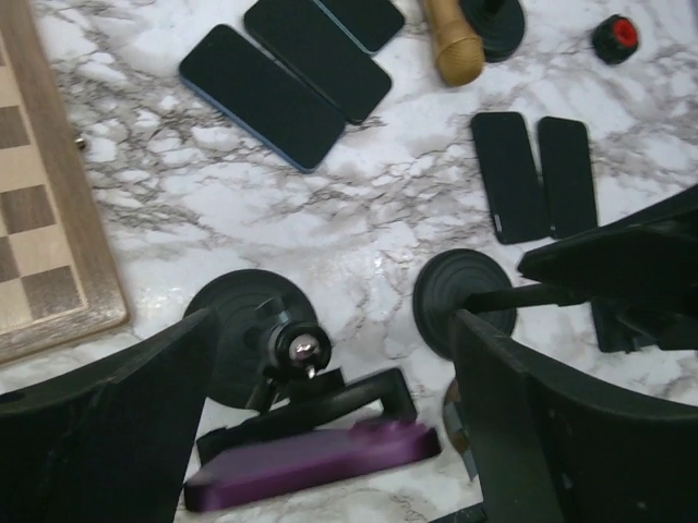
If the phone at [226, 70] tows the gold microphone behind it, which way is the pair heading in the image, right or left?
left
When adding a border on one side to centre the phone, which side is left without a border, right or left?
right
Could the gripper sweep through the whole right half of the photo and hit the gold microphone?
yes
